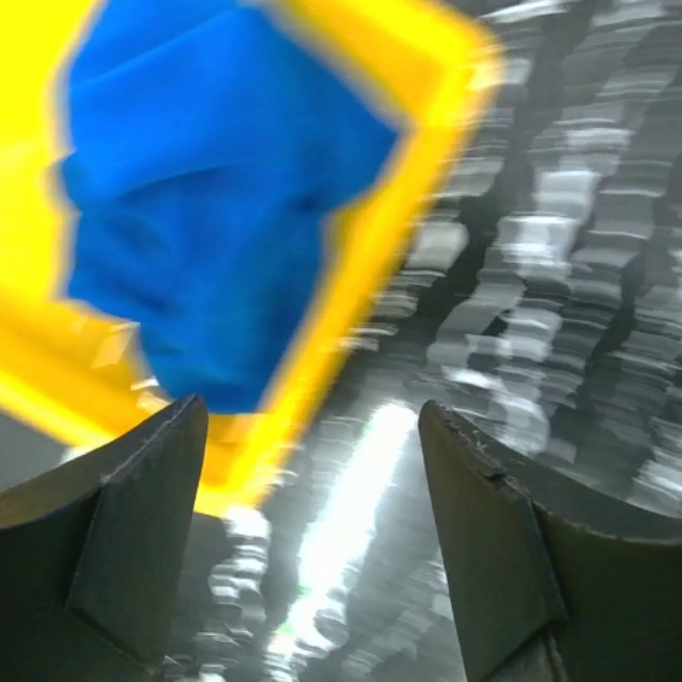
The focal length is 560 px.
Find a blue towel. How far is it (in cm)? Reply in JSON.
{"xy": [219, 141], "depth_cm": 22.5}
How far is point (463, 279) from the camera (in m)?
0.315
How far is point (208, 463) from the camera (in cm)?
27.1
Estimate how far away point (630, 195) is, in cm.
31.6
